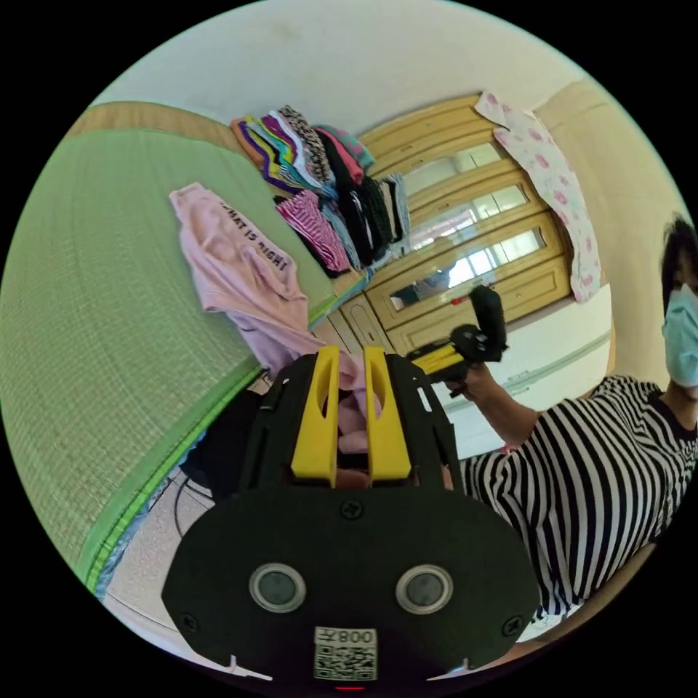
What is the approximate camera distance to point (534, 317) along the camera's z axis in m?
1.513

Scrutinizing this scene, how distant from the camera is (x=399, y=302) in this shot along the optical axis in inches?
73.03

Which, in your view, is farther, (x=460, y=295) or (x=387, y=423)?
(x=460, y=295)

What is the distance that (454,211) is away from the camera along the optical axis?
4.413 feet

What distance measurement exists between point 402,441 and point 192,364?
34.5cm

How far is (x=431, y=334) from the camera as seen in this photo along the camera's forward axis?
1.932 metres

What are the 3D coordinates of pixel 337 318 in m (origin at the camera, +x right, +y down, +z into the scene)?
(-0.158, -0.377, 2.069)

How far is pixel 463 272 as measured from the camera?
1586mm

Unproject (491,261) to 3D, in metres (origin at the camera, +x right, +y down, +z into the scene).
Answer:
(1.224, -0.829, 1.464)

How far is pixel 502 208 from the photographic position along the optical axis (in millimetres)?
1201

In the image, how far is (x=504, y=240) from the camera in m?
1.335

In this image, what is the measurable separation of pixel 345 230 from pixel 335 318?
1.030 m

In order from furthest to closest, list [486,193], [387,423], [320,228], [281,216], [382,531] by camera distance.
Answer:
[486,193] → [320,228] → [281,216] → [387,423] → [382,531]

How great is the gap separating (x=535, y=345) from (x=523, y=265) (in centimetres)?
80.0

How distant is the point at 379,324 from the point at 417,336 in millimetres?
403

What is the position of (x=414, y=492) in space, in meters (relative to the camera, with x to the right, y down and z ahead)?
(0.018, 0.040, 0.050)

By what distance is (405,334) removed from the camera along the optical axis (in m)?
1.997

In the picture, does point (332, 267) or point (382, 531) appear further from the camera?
point (332, 267)

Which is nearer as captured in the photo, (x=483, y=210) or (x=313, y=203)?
(x=313, y=203)

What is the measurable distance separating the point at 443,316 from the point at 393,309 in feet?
1.577

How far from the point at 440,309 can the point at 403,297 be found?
0.377 meters

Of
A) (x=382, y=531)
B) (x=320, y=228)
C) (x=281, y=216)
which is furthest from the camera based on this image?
(x=320, y=228)

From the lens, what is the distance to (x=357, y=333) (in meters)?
2.112
